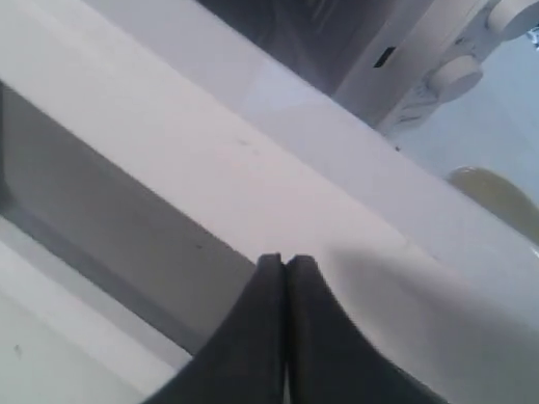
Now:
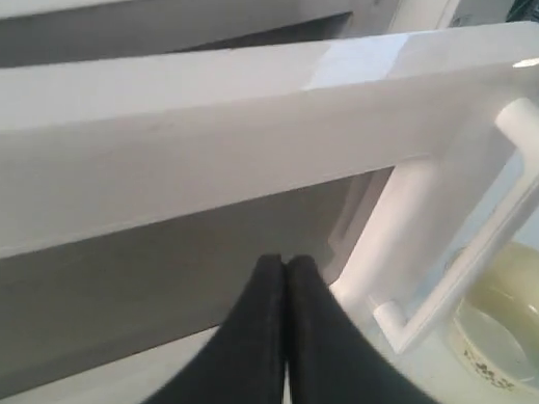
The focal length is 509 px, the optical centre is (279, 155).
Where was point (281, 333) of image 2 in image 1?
on the gripper
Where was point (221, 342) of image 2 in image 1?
on the gripper
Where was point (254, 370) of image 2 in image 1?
on the gripper
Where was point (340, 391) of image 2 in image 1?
on the gripper
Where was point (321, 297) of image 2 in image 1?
on the gripper
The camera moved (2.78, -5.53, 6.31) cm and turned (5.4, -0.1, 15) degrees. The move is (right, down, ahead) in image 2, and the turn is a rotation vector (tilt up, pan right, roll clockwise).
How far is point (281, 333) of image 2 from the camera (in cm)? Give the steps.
Match in image 1: it moves with the camera, so can't triangulate
Depth by eye ≈ 8.9 cm
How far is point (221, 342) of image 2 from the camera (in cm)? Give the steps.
Match in image 1: it moves with the camera, so can't triangulate
Depth by eye ≈ 8.0 cm
